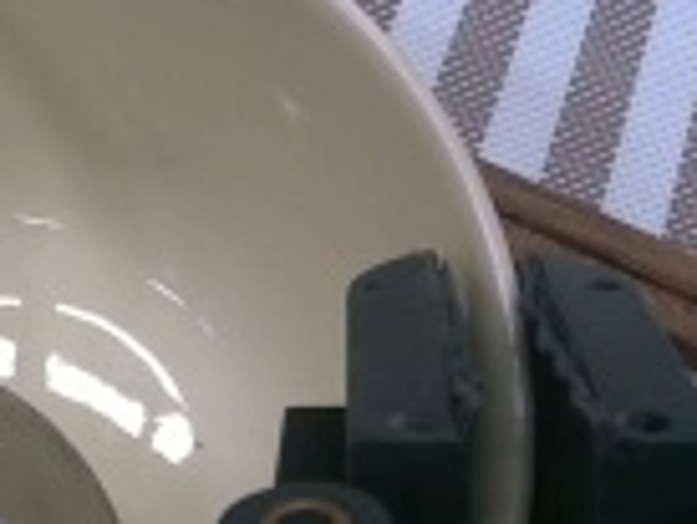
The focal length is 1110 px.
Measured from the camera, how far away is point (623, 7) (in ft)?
0.680

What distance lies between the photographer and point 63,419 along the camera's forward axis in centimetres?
14.6

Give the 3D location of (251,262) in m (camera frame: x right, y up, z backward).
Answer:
(-0.011, 0.000, -0.134)

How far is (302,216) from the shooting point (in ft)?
0.405

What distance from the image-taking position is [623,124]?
7.71 inches

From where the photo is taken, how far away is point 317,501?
0.068 metres

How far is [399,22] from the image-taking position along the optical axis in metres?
0.203

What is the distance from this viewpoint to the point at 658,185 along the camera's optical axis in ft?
0.627

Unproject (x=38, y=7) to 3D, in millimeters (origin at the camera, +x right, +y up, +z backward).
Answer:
(-33, 27, -119)

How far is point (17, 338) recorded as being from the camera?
0.149 m

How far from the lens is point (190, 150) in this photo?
12.9cm

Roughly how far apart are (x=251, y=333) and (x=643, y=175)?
3.39 inches

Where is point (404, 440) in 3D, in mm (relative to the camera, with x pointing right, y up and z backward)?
(4, -12, -72)
